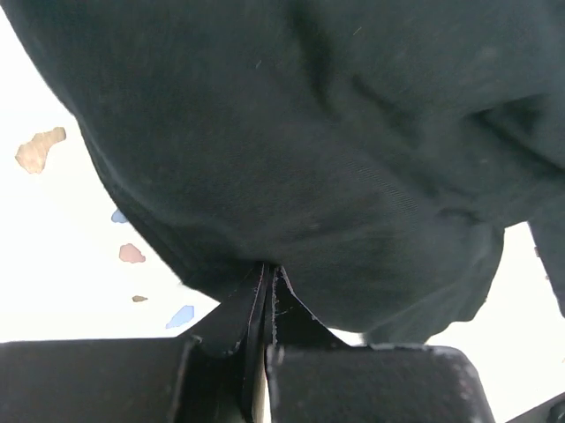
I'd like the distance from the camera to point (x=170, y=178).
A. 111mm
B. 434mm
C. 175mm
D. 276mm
A
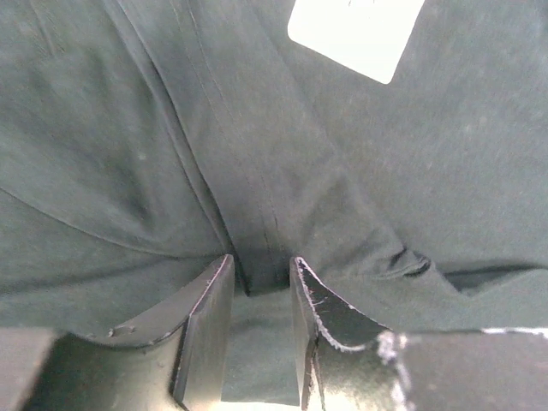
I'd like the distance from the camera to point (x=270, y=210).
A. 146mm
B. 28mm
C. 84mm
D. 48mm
A
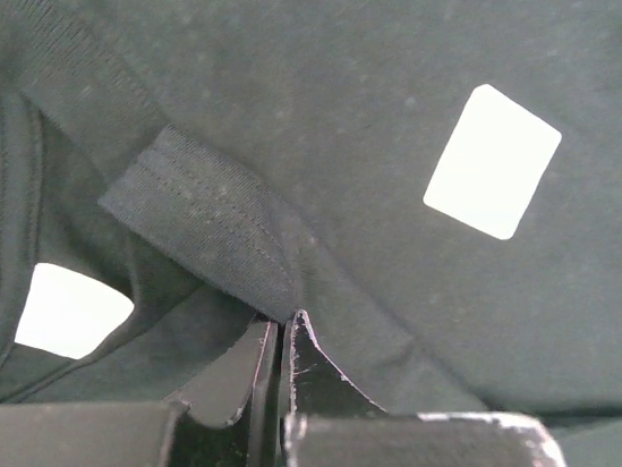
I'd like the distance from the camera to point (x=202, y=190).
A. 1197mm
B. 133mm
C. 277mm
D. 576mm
B
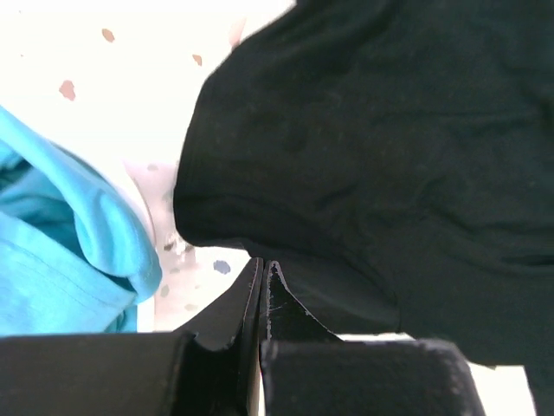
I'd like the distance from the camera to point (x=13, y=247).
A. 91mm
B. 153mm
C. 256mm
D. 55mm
B
